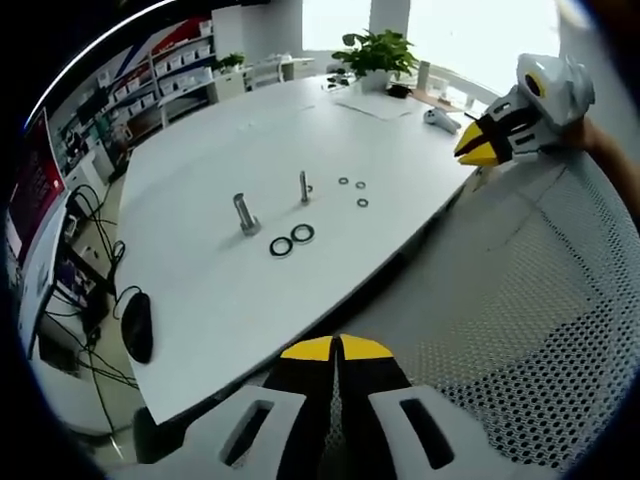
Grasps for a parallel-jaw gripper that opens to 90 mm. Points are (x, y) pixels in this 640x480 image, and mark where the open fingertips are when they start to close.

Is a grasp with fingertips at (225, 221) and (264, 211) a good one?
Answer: Yes

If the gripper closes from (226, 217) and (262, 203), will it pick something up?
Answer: Yes

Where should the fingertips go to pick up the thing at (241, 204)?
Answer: [[226, 215], [263, 209]]

